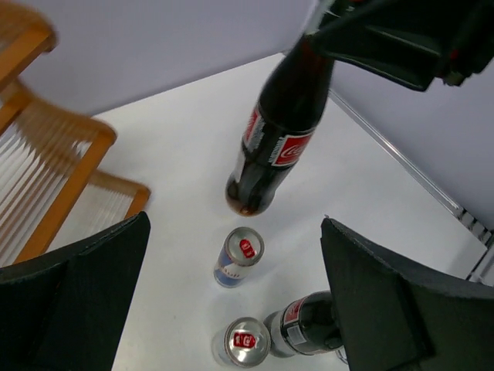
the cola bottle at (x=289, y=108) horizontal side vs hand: Right.
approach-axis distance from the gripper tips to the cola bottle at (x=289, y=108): 13.0 cm.
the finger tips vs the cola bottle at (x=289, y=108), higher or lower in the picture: Lower.
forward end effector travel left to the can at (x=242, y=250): 10.3 cm.
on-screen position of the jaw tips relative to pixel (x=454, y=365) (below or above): Above.
